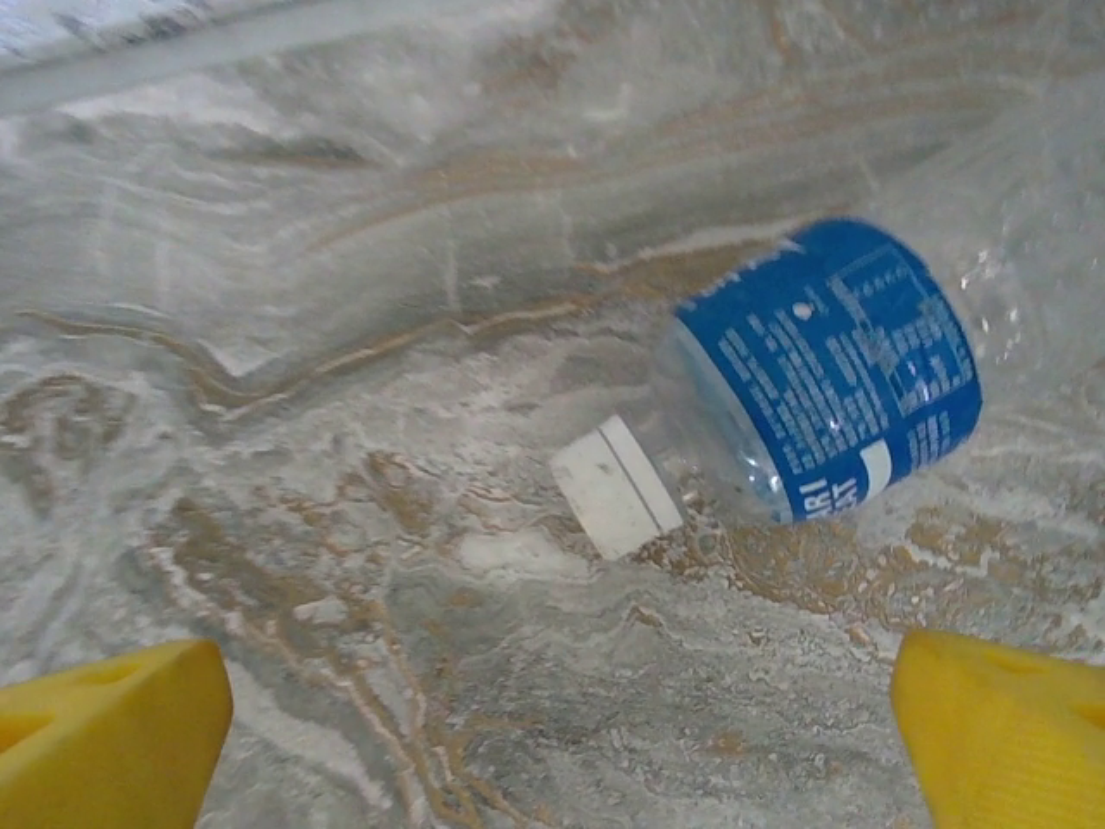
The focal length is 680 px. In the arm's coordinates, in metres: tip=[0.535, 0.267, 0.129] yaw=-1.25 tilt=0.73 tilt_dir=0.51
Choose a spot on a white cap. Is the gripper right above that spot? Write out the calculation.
White cap: at (605, 474)
Going straight down, the gripper lands at: (622, 636)
Error right in the picture ≈ 0.002 m
Error up in the picture ≈ 0.037 m
Picture right, in the arm's axes = (cos(yaw), sin(yaw)) = (cos(-1.25), sin(-1.25)) = (0.315, -0.949)
Picture up, in the arm's axes = (-sin(yaw), cos(yaw)) = (0.949, 0.315)
Move = error right × picture right + error up × picture up = 0.002 × (0.315, -0.949) + 0.037 × (0.949, 0.315) = (0.036, 0.010) m
Target = tip + move = (0.535, 0.267) + (0.036, 0.010) = (0.571, 0.277) m
Distance to move = √(0.036² + 0.010²) = 0.037 m
Lined up (within 0.02 m)? 0.037 ≥ 0.02, so no
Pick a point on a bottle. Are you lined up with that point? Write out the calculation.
Bottle: at (850, 354)
Going straight down, the gripper lands at: (622, 636)
Error right in the picture ≈ 0.053 m
Error up in the picture ≈ 0.056 m
Picture right, in the arm's axes = (cos(yaw), sin(yaw)) = (cos(-1.25), sin(-1.25)) = (0.315, -0.949)
Picture up, in the arm's axes = (-sin(yaw), cos(yaw)) = (0.949, 0.315)
Move = error right × picture right + error up × picture up = 0.053 × (0.315, -0.949) + 0.056 × (0.949, 0.315) = (0.070, -0.033) m
Target = tip + move = (0.535, 0.267) + (0.070, -0.033) = (0.605, 0.234) m
Distance to move = √(0.070² + (-0.033)²) = 0.077 m
Lined up (within 0.02 m)? 0.077 ≥ 0.02, so no
